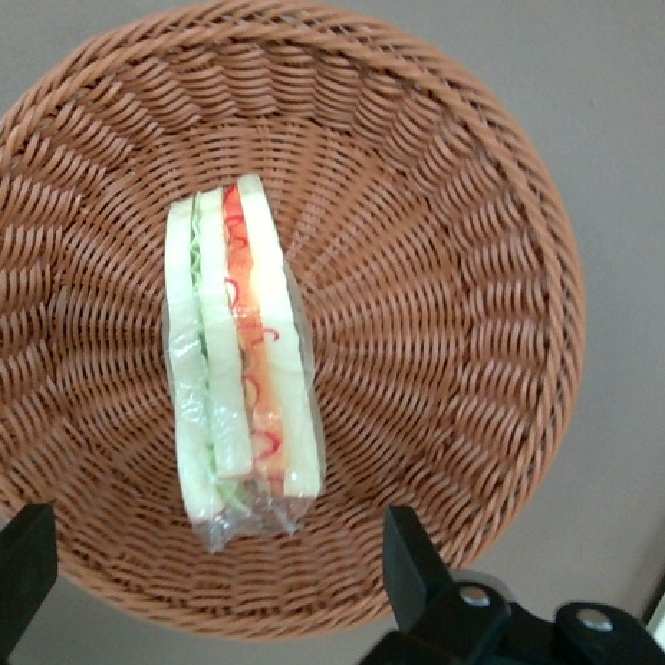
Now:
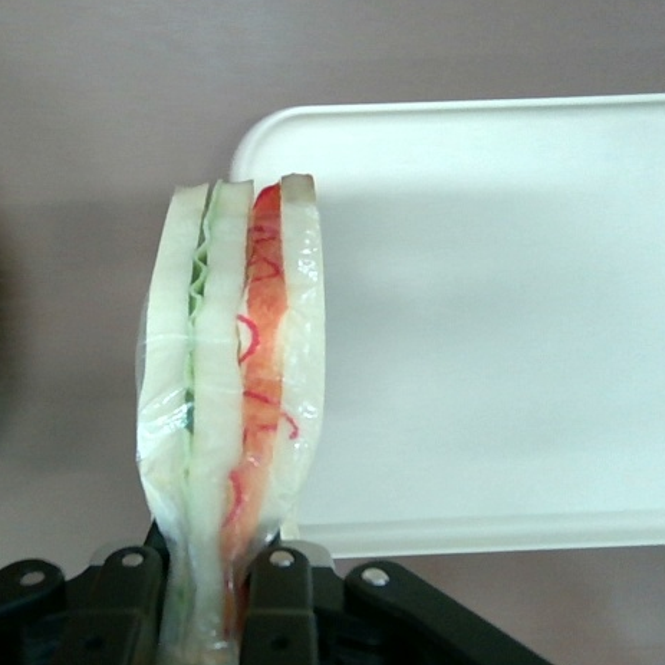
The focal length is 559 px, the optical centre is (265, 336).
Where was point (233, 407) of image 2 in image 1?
moved
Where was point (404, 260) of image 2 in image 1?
out of view
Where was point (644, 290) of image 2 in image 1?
out of view
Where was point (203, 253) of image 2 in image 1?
moved
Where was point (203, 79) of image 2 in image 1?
out of view
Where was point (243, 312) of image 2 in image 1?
moved
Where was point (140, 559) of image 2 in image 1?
on the gripper
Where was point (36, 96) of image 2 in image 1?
[622, 304]
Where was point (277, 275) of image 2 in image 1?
moved
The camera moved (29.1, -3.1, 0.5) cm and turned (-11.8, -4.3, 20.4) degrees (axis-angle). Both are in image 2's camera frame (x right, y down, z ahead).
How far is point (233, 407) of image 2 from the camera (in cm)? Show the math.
Same point in image 1: it moved, so can't triangulate
Depth ≈ 12.0 cm
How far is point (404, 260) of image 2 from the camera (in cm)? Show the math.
Same point in image 1: out of view, so can't triangulate
Depth ≈ 29.1 cm
